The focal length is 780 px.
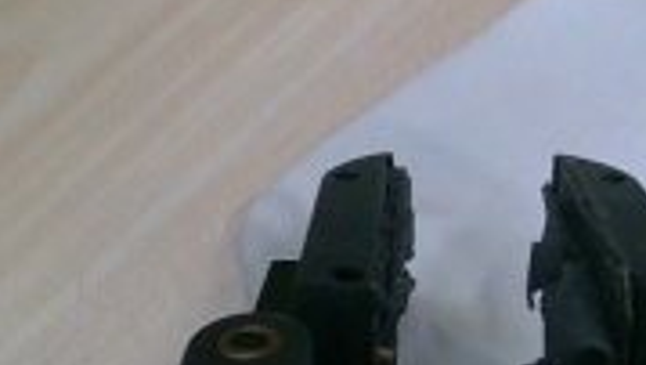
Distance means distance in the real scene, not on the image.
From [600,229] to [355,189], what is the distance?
27mm

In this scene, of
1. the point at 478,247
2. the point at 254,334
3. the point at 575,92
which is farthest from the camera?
the point at 575,92

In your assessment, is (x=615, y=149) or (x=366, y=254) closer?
(x=366, y=254)

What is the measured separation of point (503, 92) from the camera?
0.494 feet

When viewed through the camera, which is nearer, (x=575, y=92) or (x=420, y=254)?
(x=420, y=254)

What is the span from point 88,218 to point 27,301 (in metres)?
0.018

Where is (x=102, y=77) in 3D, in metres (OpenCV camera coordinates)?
(-0.043, -0.021, 0.162)

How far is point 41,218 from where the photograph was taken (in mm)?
148

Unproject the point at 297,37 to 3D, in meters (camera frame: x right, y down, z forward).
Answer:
(-0.005, -0.030, 0.162)

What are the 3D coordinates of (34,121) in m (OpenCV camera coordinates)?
(-0.056, -0.012, 0.158)

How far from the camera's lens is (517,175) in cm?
13.7

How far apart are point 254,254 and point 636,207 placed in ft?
0.243

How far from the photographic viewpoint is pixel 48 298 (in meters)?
0.141

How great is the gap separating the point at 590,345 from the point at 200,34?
4.43 inches

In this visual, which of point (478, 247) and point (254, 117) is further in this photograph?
point (254, 117)

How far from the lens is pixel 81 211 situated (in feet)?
0.487

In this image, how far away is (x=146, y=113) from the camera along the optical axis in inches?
6.17

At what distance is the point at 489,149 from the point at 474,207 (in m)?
0.017

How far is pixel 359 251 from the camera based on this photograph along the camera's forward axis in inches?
3.02

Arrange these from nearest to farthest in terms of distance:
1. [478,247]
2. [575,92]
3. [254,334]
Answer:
[254,334], [478,247], [575,92]

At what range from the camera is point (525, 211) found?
13.0 cm

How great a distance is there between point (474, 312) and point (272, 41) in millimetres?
73

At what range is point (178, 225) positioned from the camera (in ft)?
0.476
